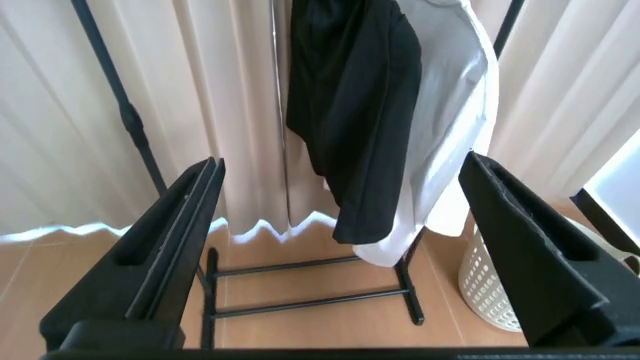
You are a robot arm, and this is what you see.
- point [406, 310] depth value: 1.253 meters
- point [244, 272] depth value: 1.343 meters
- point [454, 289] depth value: 1.309 meters
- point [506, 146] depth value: 1.254 meters
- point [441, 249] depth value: 1.435 meters
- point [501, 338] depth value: 1.170 meters
